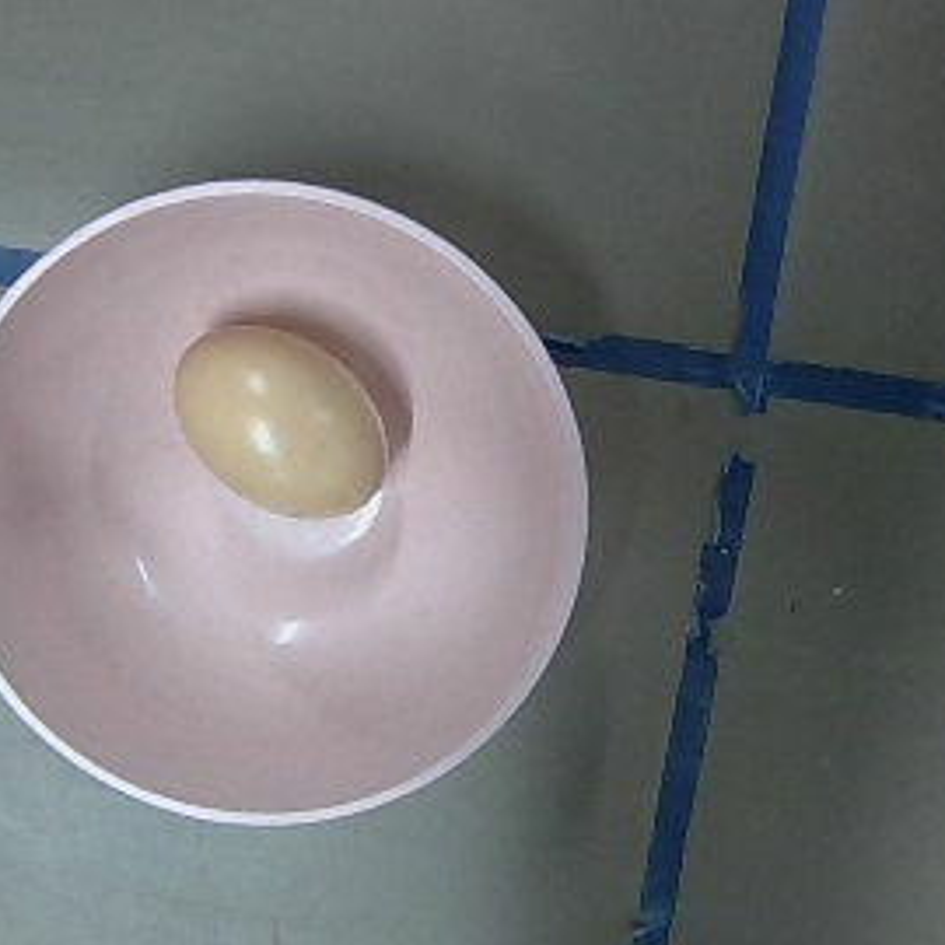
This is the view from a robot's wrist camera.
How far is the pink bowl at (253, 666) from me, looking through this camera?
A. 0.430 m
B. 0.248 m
A.
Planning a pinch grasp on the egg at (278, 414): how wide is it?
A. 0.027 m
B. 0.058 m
B.
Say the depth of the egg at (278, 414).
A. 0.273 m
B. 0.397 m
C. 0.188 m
B.
